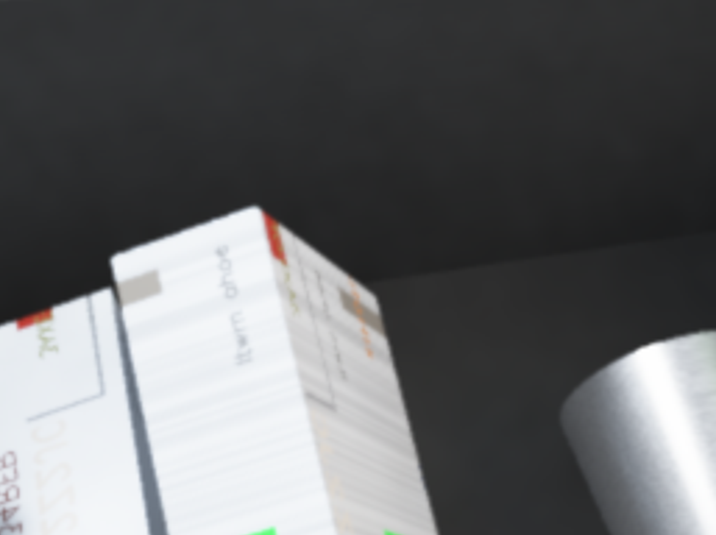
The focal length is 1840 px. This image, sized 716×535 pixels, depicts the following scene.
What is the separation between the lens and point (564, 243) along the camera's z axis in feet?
2.032

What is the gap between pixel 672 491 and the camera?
0.520 m

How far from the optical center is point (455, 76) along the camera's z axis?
1.698 feet

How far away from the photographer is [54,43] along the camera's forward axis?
460 millimetres

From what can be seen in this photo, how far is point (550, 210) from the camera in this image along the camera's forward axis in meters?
0.597
